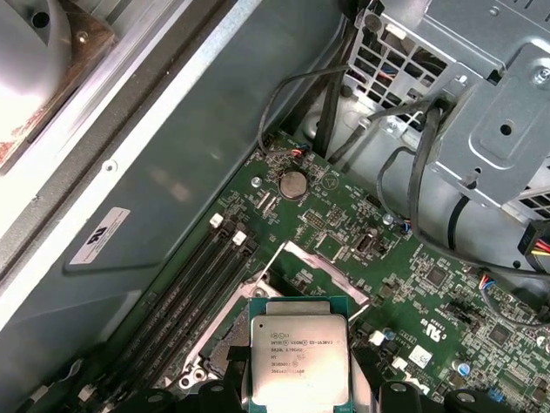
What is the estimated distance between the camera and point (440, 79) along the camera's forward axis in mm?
201

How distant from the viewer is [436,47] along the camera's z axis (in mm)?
185

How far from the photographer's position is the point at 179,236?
0.249m

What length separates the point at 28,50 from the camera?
26.6cm

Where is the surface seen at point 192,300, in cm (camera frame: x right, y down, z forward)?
(-6.0, 6.8, 24.9)

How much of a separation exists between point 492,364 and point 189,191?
239mm

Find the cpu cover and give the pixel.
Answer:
(318, 261)

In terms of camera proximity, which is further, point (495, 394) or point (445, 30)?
point (495, 394)

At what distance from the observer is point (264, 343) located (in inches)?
5.68

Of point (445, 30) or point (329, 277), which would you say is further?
point (329, 277)

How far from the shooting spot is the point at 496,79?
0.183m

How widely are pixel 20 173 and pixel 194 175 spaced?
19.4cm

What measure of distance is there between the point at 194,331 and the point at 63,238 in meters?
0.159

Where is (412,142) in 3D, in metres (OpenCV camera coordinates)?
(0.109, -0.051, 0.272)

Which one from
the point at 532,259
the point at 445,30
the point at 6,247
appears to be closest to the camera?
the point at 6,247

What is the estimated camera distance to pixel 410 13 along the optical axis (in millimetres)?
188

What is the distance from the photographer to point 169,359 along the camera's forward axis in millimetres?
245

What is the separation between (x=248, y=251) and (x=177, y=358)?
0.094 meters
